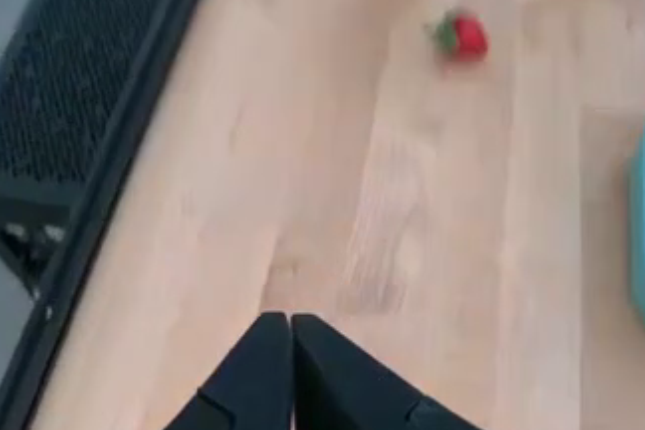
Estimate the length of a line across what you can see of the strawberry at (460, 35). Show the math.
Actual size: about 4.0 cm
Edge pixels: (443, 18), (481, 56)
Apparent size = sqrt((481 - 443)^2 + (56 - 18)^2) = 54 px
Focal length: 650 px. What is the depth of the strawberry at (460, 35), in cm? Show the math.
Depth = focal length * actual size / apparent size = 650 * 4.0 / 54 = 48.1 cm
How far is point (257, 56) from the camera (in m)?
0.50
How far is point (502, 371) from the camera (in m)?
0.37
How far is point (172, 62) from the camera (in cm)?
50.7
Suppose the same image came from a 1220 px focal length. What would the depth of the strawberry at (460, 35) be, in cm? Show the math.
Depth = focal length * actual size / apparent size = 1220 * 4.0 / 54 = 90.4 cm
